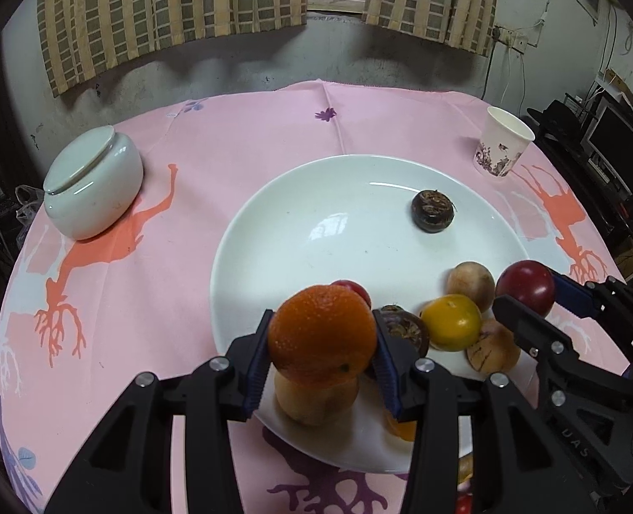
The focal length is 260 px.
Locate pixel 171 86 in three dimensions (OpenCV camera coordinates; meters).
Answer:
(-0.492, -0.568, 0.627)

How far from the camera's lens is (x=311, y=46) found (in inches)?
24.38

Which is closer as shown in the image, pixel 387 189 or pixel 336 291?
pixel 336 291

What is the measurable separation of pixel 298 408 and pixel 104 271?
21.4cm

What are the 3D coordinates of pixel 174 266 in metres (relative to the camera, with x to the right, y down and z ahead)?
(-0.118, 0.009, 0.192)

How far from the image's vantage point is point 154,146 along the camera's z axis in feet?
0.920

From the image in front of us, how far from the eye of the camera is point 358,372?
0.098 m

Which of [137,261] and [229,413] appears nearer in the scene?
[229,413]

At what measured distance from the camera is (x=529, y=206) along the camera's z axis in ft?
0.807

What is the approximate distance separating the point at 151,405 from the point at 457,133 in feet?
1.442

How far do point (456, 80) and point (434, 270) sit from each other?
989 millimetres

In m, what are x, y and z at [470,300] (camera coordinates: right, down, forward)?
(0.099, 0.029, 0.144)

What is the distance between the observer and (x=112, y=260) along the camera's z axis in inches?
7.56

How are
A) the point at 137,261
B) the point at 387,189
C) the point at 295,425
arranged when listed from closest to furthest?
the point at 295,425 → the point at 137,261 → the point at 387,189

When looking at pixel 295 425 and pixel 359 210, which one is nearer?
pixel 295 425

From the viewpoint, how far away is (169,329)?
16.2cm

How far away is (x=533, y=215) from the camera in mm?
238

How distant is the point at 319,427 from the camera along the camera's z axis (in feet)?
0.396

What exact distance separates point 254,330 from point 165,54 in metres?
0.898

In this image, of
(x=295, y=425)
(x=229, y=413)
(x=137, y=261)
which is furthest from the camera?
(x=137, y=261)

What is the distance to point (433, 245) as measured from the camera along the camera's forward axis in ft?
0.694

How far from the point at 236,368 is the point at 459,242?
214 mm

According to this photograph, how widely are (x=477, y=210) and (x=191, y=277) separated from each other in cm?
26.2
